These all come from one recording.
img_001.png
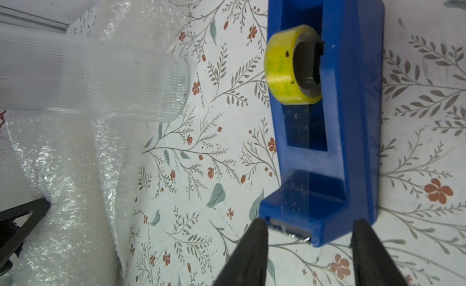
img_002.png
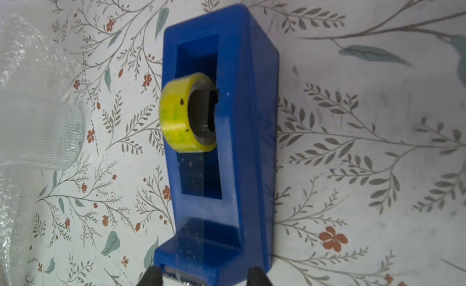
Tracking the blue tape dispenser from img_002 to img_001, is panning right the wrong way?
no

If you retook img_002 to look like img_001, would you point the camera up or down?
down

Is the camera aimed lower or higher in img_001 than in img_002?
lower

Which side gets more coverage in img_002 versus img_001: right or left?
right

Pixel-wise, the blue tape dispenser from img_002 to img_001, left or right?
right

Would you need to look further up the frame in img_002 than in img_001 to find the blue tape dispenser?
no

